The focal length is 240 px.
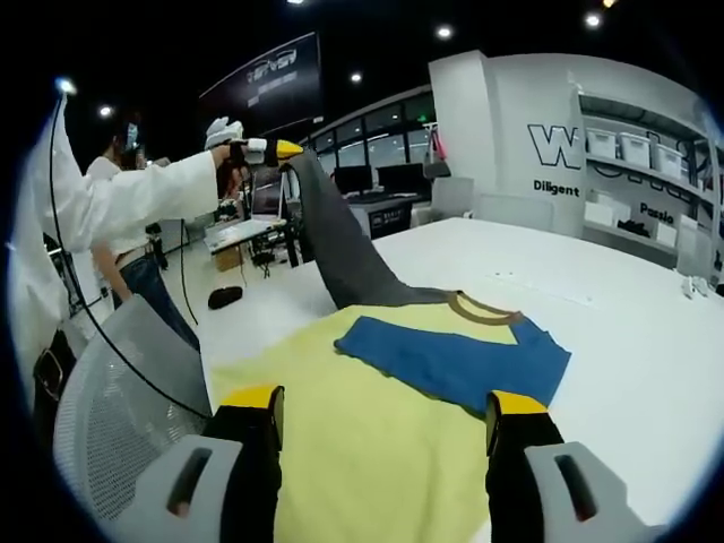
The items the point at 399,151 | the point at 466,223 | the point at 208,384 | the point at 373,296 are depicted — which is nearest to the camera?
the point at 208,384

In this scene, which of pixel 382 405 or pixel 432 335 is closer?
pixel 382 405

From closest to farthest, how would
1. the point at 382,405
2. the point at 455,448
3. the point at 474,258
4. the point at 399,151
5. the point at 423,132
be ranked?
the point at 455,448, the point at 382,405, the point at 474,258, the point at 423,132, the point at 399,151

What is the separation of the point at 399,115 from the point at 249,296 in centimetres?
408.2

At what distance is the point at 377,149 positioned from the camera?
3996 mm

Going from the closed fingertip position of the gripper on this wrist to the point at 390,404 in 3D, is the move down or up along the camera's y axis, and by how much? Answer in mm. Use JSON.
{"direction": "down", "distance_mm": 74}

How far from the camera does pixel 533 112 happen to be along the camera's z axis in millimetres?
1625

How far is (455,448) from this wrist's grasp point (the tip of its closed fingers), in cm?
11.9

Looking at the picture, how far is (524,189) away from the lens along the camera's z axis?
210.7cm

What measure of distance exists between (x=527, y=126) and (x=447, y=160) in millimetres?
1072

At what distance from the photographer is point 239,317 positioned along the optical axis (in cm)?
44.0

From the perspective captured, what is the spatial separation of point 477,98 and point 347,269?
267.1 cm

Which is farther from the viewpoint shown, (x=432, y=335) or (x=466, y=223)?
(x=466, y=223)

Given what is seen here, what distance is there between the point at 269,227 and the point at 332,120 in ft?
16.534

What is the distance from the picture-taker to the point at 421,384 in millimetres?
249

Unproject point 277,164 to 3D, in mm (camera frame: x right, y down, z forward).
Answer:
(-169, -206, 351)

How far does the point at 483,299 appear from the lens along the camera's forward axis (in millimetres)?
410

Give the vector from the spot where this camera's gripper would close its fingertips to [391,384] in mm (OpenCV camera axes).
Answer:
(8, 62, 132)

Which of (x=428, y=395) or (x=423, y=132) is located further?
(x=423, y=132)

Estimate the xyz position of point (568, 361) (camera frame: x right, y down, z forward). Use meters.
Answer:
(0.257, 0.104, 0.228)

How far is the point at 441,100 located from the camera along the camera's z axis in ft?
6.913

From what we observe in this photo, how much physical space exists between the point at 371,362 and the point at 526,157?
2744 millimetres

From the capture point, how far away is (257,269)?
3.194 metres

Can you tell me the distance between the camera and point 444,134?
7.525 ft

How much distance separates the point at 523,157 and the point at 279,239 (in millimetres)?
4105

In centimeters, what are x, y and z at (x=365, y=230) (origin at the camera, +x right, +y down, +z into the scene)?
(-9.5, -53.1, 233.5)

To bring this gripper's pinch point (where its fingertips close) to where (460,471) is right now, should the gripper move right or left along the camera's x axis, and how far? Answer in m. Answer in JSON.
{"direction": "right", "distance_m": 0.061}
